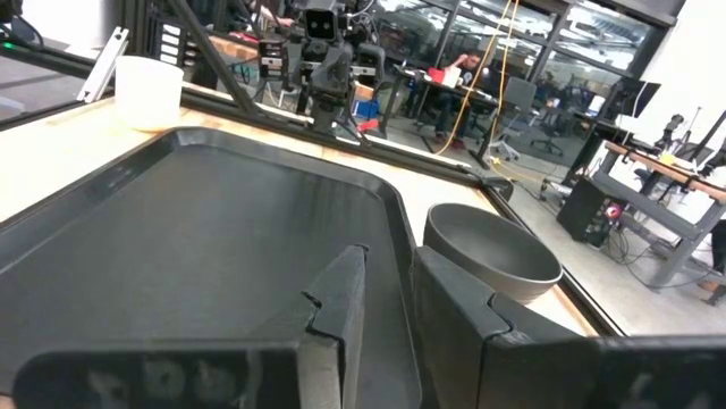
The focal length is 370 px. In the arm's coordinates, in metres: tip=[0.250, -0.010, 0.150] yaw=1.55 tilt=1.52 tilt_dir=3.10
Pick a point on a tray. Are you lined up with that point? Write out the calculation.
Tray: at (179, 243)
Spot straight below the gripper: below the picture
Offset right in the picture: about -0.144 m
Offset up in the picture: about 0.210 m
Picture right, in the arm's axes = (cos(yaw), sin(yaw)) = (cos(1.55), sin(1.55)) = (0.021, 1.000)
Picture up, in the arm's axes = (-sin(yaw), cos(yaw)) = (-1.000, 0.021)
Move = offset right * picture right + offset up * picture up = -0.144 * (0.021, 1.000) + 0.210 * (-1.000, 0.021) = (-0.213, -0.140) m
New position = tip + move = (0.250, -0.010) + (-0.213, -0.140) = (0.037, -0.150) m
Distance to move = sqrt((-0.213)^2 + (-0.140)^2) = 0.255 m
Lined up (within 0.02 m)? 0.255 >= 0.02, so no
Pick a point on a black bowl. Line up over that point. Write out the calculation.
Black bowl: at (480, 240)
Spot straight below the gripper: below the picture
Offset right in the picture: about 0.181 m
Offset up in the picture: about 0.317 m
Picture right, in the arm's axes = (cos(yaw), sin(yaw)) = (cos(1.55), sin(1.55)) = (0.021, 1.000)
Picture up, in the arm's axes = (-sin(yaw), cos(yaw)) = (-1.000, 0.021)
Move = offset right * picture right + offset up * picture up = 0.181 * (0.021, 1.000) + 0.317 * (-1.000, 0.021) = (-0.313, 0.188) m
New position = tip + move = (0.250, -0.010) + (-0.313, 0.188) = (-0.063, 0.178) m
Distance to move = sqrt((-0.313)^2 + 0.188^2) = 0.365 m
Lined up to begin with (within 0.02 m)? 0.365 >= 0.02, so no
